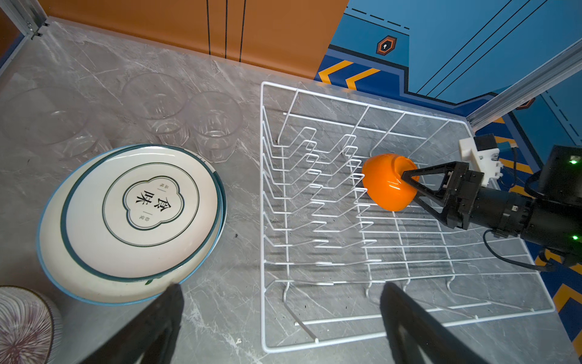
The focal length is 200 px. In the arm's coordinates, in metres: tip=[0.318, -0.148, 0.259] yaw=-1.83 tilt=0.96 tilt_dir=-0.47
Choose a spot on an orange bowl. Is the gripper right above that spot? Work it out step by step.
Orange bowl: at (391, 192)
Spot straight below the gripper: (235, 291)
Error right in the picture ≈ 0.259 m
Error up in the picture ≈ 0.146 m
Picture right, in the arm's axes = (cos(yaw), sin(yaw)) = (cos(-1.83), sin(-1.83)) = (-0.256, -0.967)
Picture up, in the arm's axes = (-sin(yaw), cos(yaw)) = (0.967, -0.256)
Move = error right × picture right + error up × picture up = 0.259 × (-0.256, -0.967) + 0.146 × (0.967, -0.256) = (0.075, -0.288) m
New position = tip + move = (0.318, -0.148) + (0.075, -0.288) = (0.393, -0.436) m
Length of the move = √(0.075² + (-0.288)²) = 0.298 m
Lined up (within 0.02 m)? 0.298 ≥ 0.02, so no
